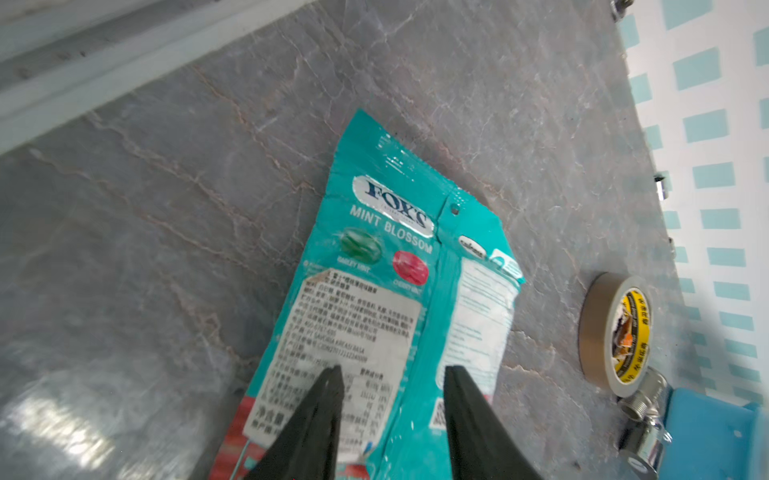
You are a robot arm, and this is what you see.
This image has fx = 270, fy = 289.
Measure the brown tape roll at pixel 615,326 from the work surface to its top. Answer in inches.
0.7 inches.
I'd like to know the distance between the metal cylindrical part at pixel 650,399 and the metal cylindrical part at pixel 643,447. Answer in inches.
1.8 inches.
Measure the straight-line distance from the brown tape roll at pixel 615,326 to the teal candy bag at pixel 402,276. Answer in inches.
9.8 inches.
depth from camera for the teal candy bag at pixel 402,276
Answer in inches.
4.4 inches.
